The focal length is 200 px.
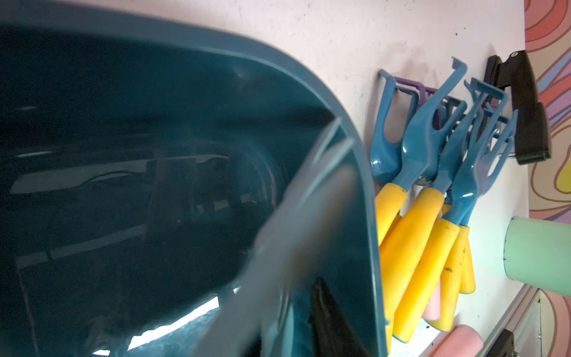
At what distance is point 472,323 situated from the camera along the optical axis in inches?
10.98

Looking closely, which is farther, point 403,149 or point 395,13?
point 395,13

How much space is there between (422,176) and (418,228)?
0.127 ft

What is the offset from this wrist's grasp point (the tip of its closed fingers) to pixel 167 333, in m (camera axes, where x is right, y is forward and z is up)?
(-0.060, 0.005, -0.024)

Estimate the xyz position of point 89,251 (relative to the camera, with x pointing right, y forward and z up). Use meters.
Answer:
(-0.085, 0.086, -0.031)

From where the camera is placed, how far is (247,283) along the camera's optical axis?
11.6 cm

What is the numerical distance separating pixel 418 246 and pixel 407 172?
0.051 meters

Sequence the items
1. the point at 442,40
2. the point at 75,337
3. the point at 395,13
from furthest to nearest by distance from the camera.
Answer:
the point at 442,40 → the point at 395,13 → the point at 75,337

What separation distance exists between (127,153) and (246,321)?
0.272 feet

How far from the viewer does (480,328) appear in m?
0.295

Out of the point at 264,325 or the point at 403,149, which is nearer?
the point at 264,325

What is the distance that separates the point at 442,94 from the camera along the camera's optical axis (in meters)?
0.143

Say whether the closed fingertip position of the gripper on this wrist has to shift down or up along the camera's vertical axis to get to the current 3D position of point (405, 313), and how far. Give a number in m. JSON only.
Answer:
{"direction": "down", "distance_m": 0.052}

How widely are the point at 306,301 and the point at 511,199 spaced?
17.55 inches

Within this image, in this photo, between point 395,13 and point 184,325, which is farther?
point 395,13

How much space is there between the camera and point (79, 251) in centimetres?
8.5

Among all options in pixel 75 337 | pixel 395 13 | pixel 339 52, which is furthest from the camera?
pixel 395 13

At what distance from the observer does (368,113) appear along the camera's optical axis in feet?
0.538

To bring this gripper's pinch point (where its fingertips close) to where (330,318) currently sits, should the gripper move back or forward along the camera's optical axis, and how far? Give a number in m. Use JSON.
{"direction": "back", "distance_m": 0.028}

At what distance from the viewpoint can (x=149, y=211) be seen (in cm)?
9.5

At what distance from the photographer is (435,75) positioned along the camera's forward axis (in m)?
0.213

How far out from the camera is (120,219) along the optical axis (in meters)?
0.090

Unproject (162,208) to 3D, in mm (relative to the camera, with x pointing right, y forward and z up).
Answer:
(-61, 98, -15)

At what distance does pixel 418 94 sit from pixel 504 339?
42.9cm

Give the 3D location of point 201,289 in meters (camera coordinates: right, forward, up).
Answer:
(-0.046, 0.107, -0.057)

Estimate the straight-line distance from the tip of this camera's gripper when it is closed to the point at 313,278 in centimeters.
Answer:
1.8

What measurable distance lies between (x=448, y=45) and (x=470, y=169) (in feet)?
0.497
